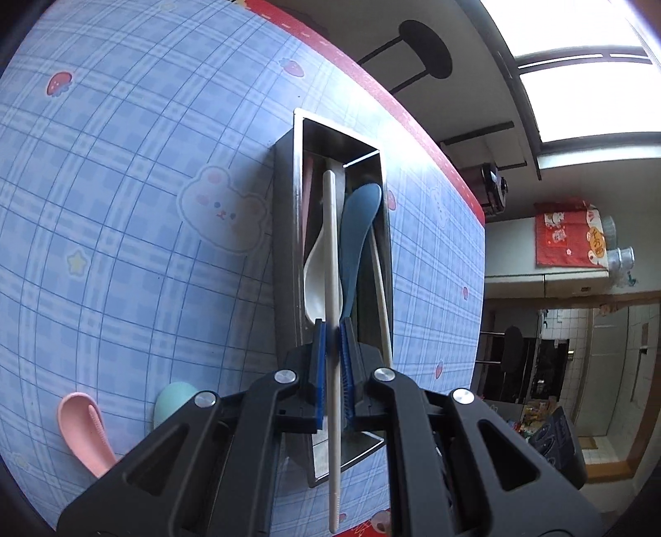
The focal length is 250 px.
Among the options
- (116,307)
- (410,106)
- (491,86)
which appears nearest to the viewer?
(116,307)

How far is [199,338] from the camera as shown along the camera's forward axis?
147 millimetres

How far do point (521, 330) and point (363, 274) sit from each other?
3643 millimetres

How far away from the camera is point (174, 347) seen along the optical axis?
135 millimetres

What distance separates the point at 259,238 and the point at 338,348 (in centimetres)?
10.1

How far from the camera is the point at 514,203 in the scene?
5.001 feet

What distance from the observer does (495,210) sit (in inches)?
42.48

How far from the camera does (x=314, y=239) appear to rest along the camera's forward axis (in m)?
0.203

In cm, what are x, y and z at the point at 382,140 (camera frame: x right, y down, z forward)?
(6.6, -15.7, 28.9)

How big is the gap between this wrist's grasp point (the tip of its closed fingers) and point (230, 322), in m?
0.075

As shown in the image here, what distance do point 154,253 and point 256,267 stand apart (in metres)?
0.074

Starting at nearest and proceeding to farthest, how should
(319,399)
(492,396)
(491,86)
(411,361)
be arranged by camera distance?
(319,399), (411,361), (491,86), (492,396)

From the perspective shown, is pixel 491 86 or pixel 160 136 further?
pixel 491 86

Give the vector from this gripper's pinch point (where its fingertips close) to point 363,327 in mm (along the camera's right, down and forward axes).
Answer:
(30, 22, 96)

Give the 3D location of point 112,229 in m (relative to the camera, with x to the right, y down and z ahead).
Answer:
(-0.132, -0.022, 0.112)

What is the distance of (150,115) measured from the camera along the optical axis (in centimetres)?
12.2

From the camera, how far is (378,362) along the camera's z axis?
9.1 cm

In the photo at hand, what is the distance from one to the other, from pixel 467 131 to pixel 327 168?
1.301 meters

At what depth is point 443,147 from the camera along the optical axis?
4.010 ft

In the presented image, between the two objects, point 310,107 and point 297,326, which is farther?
point 310,107

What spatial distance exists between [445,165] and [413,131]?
0.113 m

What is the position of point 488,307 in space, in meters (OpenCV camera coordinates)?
(1.493, 0.402, 2.058)

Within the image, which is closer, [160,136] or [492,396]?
[160,136]

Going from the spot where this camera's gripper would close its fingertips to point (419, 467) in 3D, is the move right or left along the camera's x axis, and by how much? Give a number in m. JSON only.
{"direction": "right", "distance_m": 0.020}

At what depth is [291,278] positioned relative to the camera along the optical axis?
15.5 centimetres

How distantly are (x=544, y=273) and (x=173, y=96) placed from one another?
1.888 meters

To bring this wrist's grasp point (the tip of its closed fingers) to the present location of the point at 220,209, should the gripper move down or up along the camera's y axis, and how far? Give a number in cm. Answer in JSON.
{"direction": "up", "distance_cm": 7.3}
